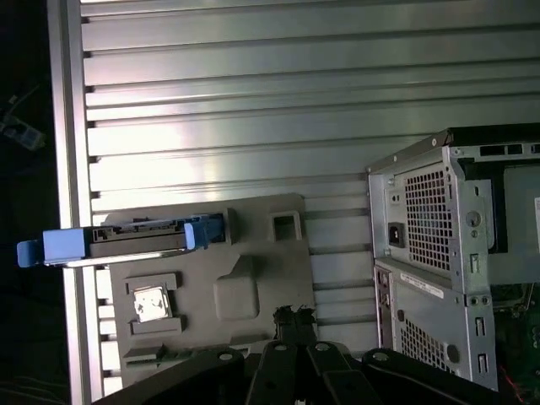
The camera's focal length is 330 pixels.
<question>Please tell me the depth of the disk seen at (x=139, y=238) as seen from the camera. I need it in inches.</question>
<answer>8.5 in.</answer>
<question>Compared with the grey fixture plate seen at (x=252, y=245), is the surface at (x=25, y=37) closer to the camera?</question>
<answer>No.</answer>
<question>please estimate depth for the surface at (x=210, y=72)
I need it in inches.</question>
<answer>14.7 in.</answer>
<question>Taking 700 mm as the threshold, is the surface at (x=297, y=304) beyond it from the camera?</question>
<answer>No.</answer>
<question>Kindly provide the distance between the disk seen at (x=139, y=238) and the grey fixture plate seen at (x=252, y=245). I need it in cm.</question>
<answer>16.4 cm.</answer>
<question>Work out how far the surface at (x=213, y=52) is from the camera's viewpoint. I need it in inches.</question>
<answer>14.7 in.</answer>
